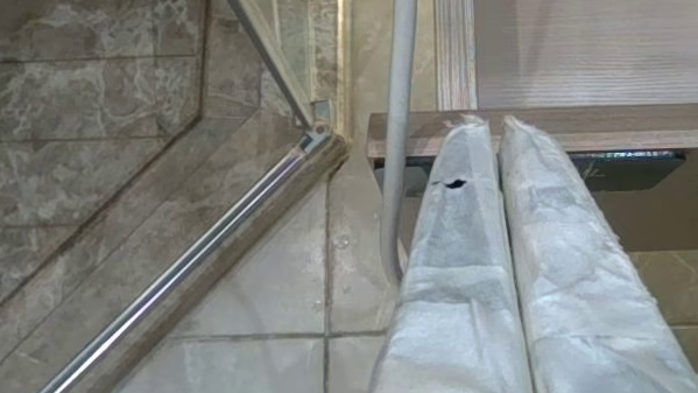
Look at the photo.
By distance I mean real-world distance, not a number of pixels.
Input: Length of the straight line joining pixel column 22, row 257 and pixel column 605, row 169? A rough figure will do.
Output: 55 centimetres
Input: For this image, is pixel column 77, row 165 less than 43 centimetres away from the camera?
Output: No
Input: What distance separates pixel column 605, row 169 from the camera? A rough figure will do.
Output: 23 centimetres
